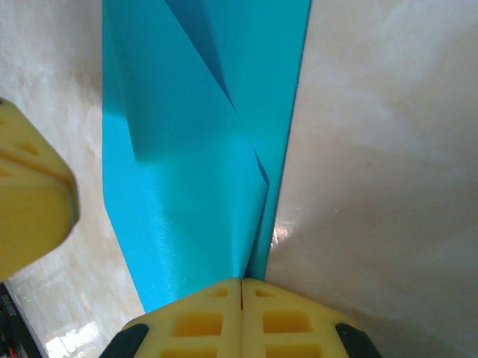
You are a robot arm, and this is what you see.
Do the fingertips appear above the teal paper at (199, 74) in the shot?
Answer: No.
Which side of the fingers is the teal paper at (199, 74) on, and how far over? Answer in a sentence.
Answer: Lining my fingers up with the teal paper at (199, 74) takes a sideways move of 1.2 centimeters left.
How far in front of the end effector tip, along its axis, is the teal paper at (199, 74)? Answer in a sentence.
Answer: The fingertips would come level with the teal paper at (199, 74) after a forward move of 2.3 centimeters.
